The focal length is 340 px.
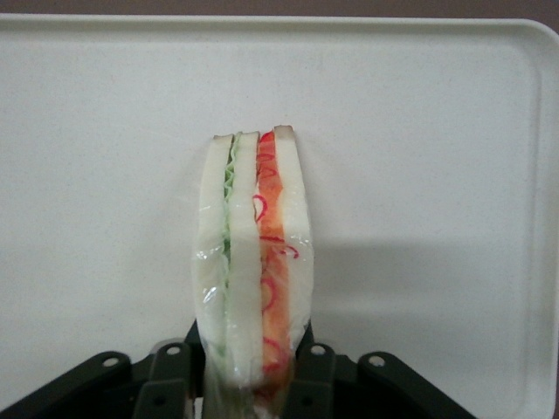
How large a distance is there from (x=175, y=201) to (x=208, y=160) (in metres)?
0.045

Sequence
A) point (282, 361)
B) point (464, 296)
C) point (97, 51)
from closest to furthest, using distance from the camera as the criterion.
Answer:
point (282, 361)
point (97, 51)
point (464, 296)

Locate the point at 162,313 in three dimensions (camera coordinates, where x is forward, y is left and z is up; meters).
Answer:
(0.207, 0.074, -0.061)

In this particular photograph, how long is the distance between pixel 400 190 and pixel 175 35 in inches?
6.40

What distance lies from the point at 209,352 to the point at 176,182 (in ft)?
0.365

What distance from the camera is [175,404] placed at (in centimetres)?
8.5

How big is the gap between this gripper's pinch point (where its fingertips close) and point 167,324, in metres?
0.075

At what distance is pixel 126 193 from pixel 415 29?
0.649 feet

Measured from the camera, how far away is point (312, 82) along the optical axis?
0.201 metres

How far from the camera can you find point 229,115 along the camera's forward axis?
0.657 feet

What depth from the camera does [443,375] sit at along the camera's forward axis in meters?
0.219

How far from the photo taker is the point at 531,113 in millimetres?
208

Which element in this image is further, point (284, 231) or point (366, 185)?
point (366, 185)

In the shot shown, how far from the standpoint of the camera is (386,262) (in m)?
0.212

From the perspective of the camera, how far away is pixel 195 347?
12.3 cm

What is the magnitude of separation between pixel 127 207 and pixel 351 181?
0.446 ft

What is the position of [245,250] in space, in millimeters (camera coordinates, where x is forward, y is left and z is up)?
(131, 14, -14)

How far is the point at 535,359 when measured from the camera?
221 mm

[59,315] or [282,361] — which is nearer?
[282,361]

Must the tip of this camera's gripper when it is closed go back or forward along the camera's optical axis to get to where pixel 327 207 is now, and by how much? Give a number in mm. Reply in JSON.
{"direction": "forward", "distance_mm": 44}

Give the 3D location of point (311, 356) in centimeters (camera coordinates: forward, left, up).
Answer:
(11.3, -1.0, -4.8)

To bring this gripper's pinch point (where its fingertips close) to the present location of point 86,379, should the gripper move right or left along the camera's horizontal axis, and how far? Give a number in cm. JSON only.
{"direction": "left", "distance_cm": 4.7}

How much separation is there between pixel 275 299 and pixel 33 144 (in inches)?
6.87

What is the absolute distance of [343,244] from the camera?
209 mm

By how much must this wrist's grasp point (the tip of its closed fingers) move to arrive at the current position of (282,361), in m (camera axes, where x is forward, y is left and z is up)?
(-0.044, -0.012, 0.000)

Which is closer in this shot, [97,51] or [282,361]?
[282,361]

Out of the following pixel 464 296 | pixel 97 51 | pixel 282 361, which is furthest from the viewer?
pixel 464 296
